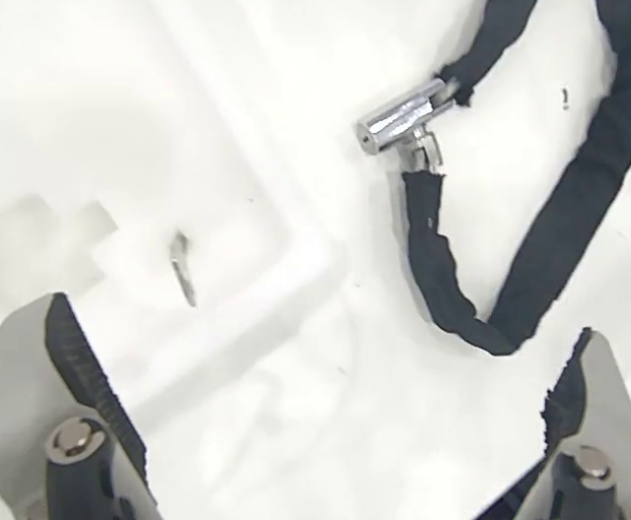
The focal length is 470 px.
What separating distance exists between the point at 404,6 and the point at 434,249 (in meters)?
0.123

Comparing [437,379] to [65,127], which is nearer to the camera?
[65,127]

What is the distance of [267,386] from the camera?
0.814ft

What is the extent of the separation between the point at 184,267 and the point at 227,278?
0.021 metres

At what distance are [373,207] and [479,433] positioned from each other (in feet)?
0.550

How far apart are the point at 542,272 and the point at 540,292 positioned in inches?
0.51

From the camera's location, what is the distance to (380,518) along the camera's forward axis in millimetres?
282

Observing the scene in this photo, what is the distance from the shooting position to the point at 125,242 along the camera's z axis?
0.719 feet

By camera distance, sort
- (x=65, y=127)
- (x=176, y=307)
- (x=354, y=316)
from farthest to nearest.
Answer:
(x=354, y=316) → (x=176, y=307) → (x=65, y=127)

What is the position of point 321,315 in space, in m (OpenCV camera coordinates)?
(0.003, 0.030, 0.253)

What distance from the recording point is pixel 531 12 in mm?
247

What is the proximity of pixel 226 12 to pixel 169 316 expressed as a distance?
0.142 metres

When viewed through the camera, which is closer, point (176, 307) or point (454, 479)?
point (176, 307)

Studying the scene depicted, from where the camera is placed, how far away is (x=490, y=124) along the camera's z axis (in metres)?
0.270

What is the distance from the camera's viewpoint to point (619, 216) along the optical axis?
1.014 ft

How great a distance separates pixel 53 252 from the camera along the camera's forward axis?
209mm

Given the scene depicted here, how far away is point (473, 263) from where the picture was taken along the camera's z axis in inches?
10.95

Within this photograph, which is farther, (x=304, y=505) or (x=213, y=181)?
(x=304, y=505)

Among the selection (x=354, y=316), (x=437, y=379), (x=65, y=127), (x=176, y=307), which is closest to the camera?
(x=65, y=127)

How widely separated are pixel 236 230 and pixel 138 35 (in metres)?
0.093

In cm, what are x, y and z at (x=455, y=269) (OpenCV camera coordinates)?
(7.5, 0.5, 25.0)

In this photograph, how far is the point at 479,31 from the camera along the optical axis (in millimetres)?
245

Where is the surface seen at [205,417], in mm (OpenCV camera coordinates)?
(-57, 81, 240)
